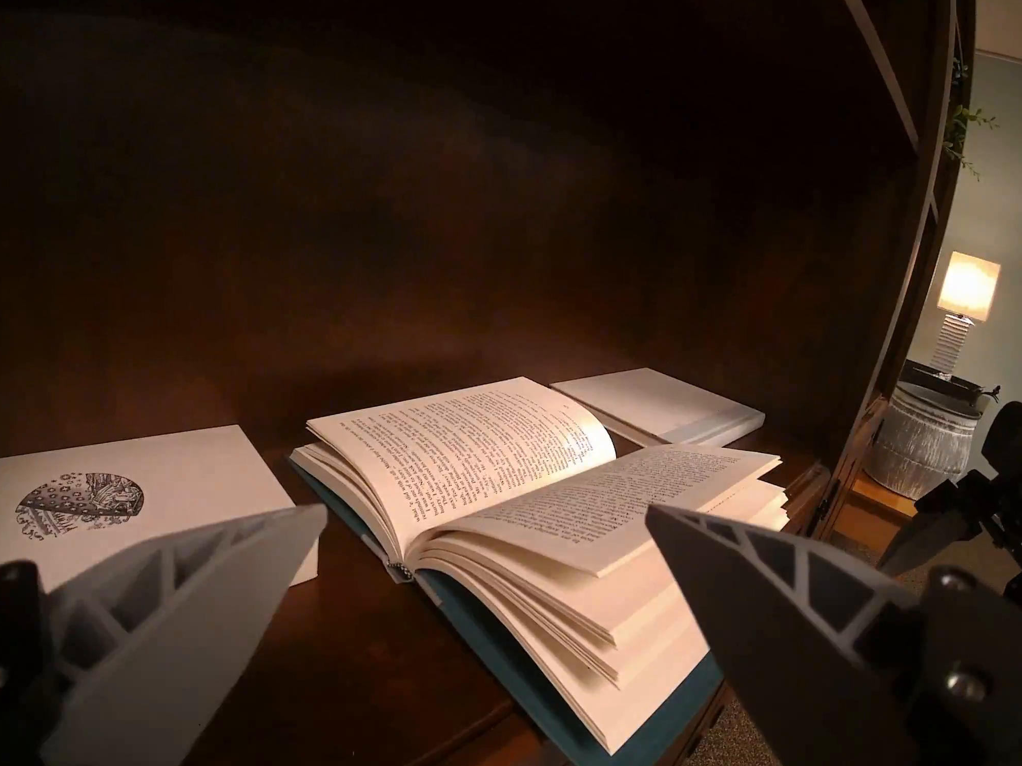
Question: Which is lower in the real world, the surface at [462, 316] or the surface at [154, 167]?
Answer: The surface at [462, 316].

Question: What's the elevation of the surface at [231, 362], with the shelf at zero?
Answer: Approximately 7.6 cm.

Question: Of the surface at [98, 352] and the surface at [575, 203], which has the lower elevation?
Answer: The surface at [98, 352].

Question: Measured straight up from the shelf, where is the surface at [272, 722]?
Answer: Approximately 0.0 cm.

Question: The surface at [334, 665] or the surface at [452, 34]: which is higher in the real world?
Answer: The surface at [452, 34].

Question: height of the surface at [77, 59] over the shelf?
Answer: Approximately 27.6 cm.

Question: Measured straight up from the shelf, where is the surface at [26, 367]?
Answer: Approximately 8.6 cm.

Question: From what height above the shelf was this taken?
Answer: Approximately 22.5 cm.

